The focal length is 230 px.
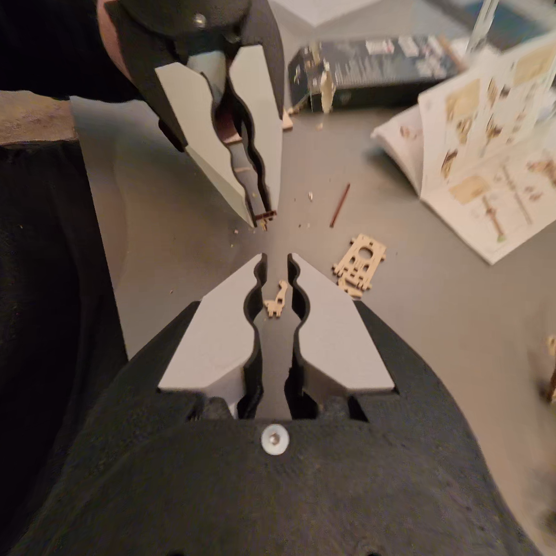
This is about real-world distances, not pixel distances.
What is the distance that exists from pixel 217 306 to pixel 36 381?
142 millimetres

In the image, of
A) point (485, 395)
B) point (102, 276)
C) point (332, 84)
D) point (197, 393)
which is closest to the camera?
point (197, 393)

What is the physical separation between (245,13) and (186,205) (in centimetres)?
14.8

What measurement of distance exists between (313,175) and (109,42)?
0.622ft

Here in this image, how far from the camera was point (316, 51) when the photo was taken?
0.942 ft

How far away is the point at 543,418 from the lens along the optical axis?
0.165 metres

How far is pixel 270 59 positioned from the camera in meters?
0.144

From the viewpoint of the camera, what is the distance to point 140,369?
0.221ft

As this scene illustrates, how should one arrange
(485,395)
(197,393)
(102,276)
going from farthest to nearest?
(102,276) > (485,395) > (197,393)

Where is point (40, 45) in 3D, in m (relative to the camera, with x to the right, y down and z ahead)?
(-0.195, -0.191, 0.192)

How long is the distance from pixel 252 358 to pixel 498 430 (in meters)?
0.202

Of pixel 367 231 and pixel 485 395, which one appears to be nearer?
pixel 485 395

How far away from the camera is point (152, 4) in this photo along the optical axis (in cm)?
12.1

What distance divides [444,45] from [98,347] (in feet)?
1.645

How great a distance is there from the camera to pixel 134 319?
190 mm

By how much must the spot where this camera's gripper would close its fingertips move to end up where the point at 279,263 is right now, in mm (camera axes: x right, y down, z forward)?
(1, 2, 58)

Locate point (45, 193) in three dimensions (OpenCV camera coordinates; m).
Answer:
(-0.234, -0.085, 0.234)

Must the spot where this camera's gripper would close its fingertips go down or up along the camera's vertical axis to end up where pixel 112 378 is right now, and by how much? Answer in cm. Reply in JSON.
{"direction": "down", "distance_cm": 9.0}

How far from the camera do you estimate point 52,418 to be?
0.501 feet

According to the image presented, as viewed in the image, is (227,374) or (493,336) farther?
(493,336)

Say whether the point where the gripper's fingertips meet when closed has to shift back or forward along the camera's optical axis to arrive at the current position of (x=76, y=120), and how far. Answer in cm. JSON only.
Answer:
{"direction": "forward", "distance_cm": 12.7}

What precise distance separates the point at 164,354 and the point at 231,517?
0.046 metres

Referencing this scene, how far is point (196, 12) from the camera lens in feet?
0.413

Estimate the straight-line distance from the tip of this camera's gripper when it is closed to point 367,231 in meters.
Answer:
0.115

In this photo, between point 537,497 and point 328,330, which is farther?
point 537,497

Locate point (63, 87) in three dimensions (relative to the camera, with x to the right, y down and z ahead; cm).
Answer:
(-20.8, -18.5, 22.6)

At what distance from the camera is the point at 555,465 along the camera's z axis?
15.5cm
